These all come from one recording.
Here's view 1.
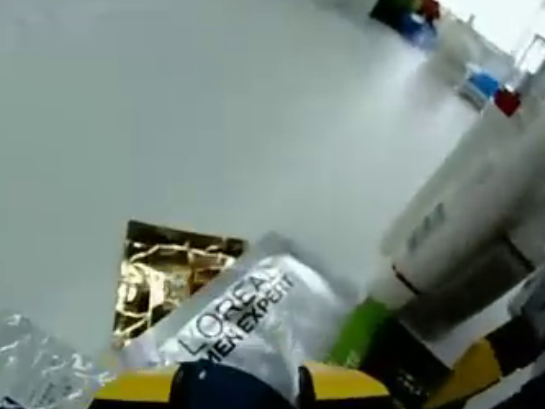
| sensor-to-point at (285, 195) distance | 22.3 centimetres |
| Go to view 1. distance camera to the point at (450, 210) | 13.9 centimetres |
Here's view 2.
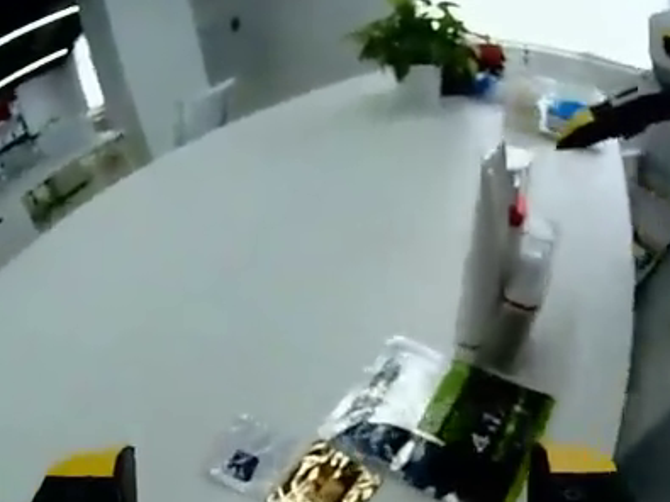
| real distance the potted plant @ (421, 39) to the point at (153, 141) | 212.6 centimetres |
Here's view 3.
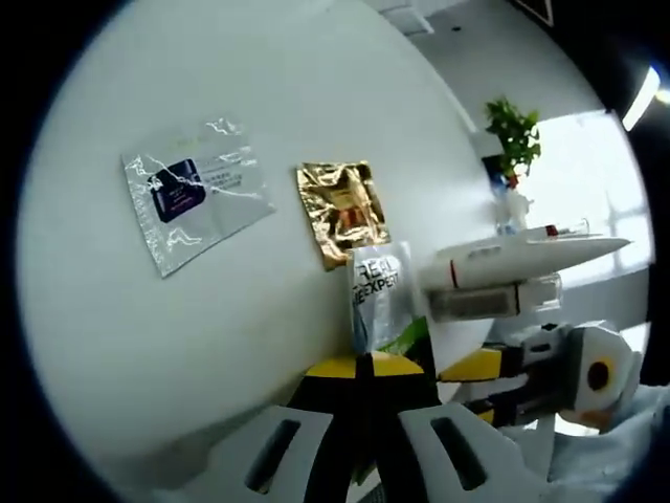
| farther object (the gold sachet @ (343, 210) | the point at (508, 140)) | the point at (508, 140) |
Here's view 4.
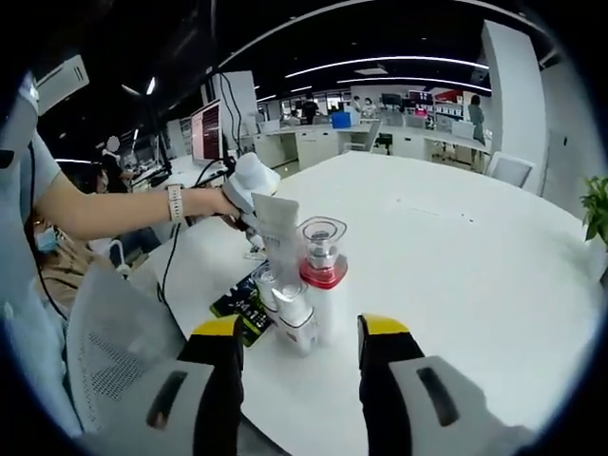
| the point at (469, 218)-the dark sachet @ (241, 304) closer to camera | the dark sachet @ (241, 304) |
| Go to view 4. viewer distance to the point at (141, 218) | 23.4 centimetres |
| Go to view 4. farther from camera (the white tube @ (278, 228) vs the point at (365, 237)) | the point at (365, 237) |
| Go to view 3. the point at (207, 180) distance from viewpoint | 7.8 centimetres |
